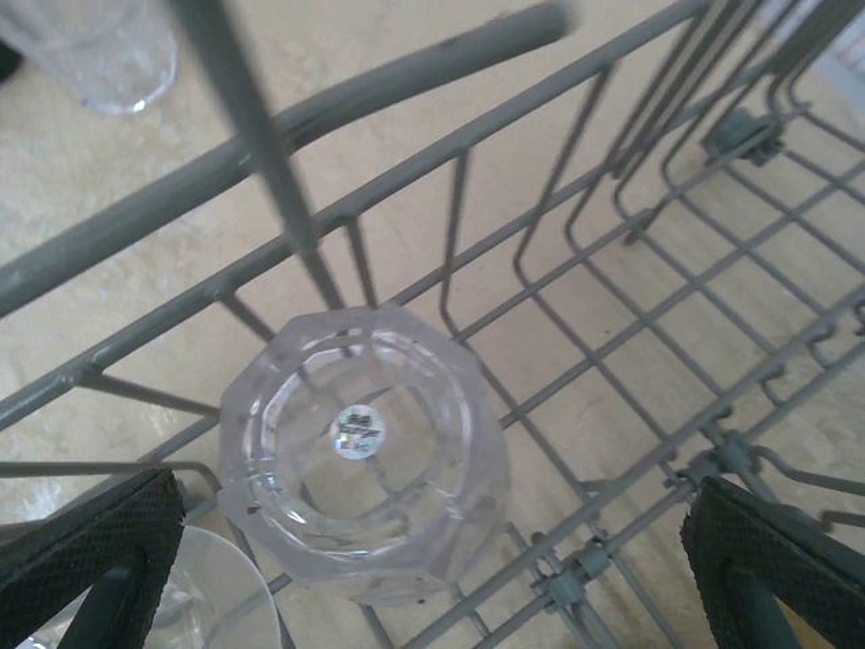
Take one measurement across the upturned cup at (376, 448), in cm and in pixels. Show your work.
Physical size: about 6.3 cm
Endpoints: (275, 558), (466, 352)
Apparent size = sqrt((466 - 275)^2 + (558 - 352)^2) = 281 px
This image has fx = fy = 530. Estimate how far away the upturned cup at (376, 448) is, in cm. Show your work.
Depth = focal length * physical size / apparent size = 530 * 6.3 / 281 = 11.9 cm
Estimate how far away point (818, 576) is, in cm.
6.5
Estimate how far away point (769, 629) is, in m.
0.08
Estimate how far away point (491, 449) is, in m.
0.12
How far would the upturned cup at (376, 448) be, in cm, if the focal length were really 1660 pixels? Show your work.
Depth = focal length * physical size / apparent size = 1660 * 6.3 / 281 = 37.2 cm
